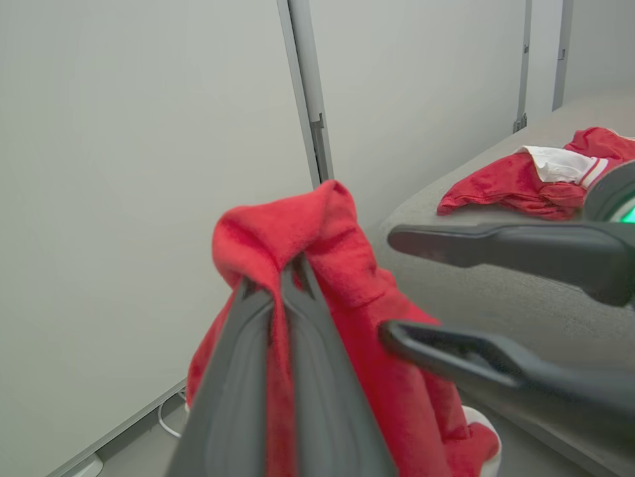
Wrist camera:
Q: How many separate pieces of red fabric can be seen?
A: Two pieces
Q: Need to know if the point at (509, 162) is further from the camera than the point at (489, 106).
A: nope
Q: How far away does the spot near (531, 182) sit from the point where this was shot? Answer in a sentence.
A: It's about 478 mm away.
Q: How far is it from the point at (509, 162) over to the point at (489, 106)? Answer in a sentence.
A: That's roughly 894 mm.
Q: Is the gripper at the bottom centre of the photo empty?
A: No, it is pinching some red cloth.
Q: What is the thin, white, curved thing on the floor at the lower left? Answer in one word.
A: Cable
